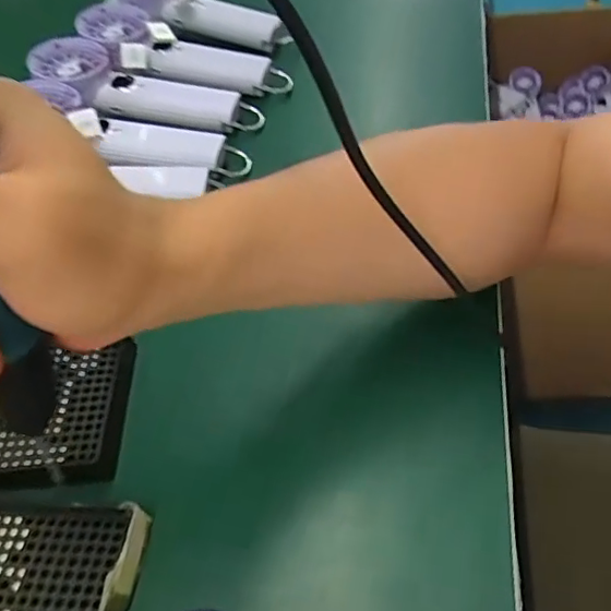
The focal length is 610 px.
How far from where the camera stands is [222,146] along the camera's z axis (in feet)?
1.642

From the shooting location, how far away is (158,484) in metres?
0.369

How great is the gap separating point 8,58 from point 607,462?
1.919 m

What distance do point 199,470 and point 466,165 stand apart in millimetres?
236

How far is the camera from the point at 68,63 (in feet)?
1.753

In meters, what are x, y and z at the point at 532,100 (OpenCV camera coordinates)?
(0.496, -0.446, 1.269)

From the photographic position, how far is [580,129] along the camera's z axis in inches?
12.68

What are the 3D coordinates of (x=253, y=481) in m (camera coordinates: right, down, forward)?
(-0.030, 0.105, 0.379)

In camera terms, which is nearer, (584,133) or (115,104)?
(584,133)

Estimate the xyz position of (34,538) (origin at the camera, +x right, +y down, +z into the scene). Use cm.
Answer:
(-13.5, 11.6, 32.6)

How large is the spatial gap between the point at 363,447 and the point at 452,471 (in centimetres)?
5.5

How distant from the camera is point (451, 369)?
38.2 centimetres

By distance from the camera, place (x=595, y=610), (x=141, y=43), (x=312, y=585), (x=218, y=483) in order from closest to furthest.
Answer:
(x=312, y=585) → (x=218, y=483) → (x=595, y=610) → (x=141, y=43)

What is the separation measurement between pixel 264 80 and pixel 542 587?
51.1cm

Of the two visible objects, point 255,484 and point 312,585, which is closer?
point 312,585

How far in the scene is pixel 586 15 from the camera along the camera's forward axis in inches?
49.34

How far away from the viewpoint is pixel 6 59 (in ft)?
5.954

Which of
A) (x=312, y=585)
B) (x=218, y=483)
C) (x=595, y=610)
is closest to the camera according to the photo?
(x=312, y=585)

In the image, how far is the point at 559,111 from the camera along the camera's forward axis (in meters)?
1.312

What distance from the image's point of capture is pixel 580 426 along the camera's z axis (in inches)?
35.34

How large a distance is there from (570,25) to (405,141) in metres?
1.236

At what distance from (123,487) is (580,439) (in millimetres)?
383

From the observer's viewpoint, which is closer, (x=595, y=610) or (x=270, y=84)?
(x=595, y=610)
